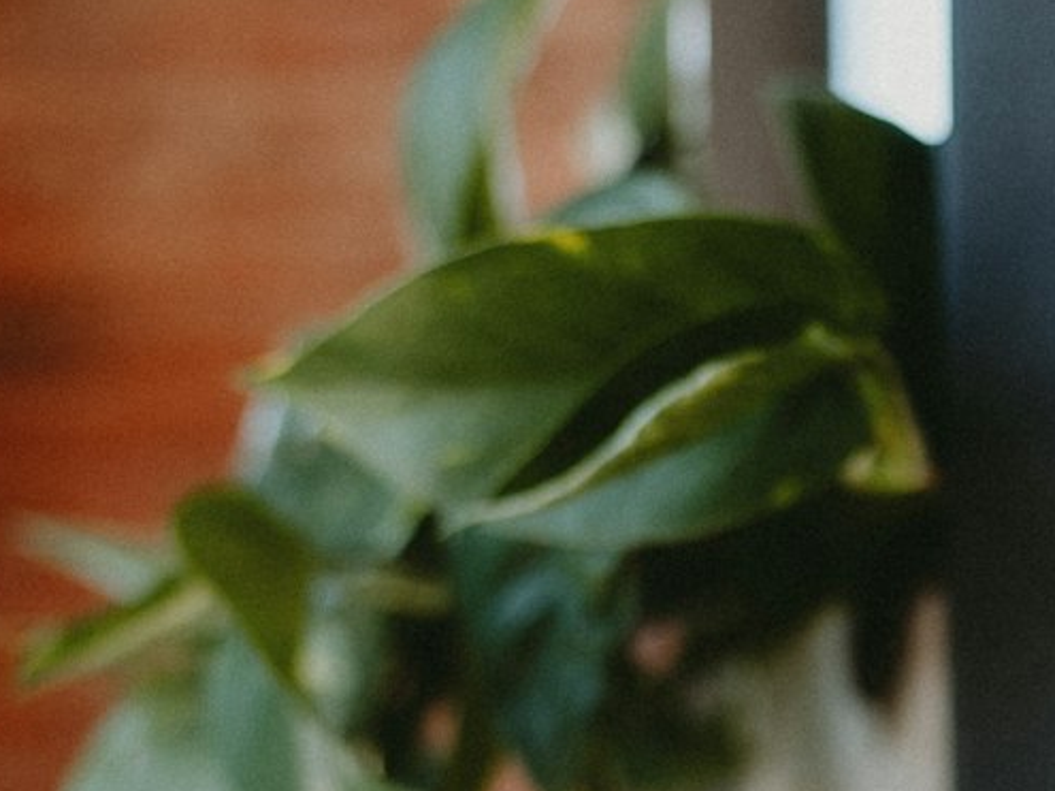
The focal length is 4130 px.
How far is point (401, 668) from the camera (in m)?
0.786
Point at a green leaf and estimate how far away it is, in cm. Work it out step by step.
Pixel: (557, 340)
Edge pixels: (312, 414), (845, 254)
Span in pixels = √((845 − 312)² + (414 − 254)²) = 556 px
Real span ≈ 9.0 cm
Distance from the camera = focal length × real span ÷ span in pixels = 4130 × 9.0 ÷ 556 = 66.9 cm
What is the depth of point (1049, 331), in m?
0.731
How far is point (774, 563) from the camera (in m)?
0.778
